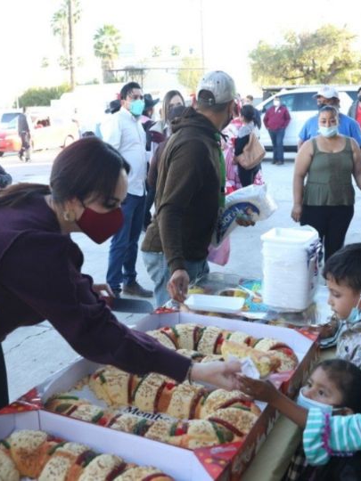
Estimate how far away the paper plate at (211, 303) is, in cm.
246.1
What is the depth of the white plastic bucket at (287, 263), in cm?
241.0
